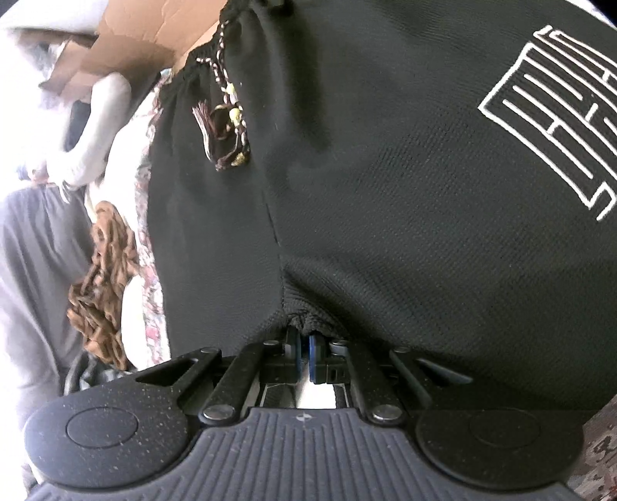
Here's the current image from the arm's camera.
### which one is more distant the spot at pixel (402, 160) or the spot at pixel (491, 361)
The spot at pixel (402, 160)

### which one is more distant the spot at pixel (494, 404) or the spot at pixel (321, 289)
The spot at pixel (321, 289)

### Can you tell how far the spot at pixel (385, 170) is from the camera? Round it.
Around 5 inches

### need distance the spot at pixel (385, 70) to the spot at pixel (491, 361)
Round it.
Around 6 inches

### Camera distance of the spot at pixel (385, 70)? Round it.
Around 5 inches

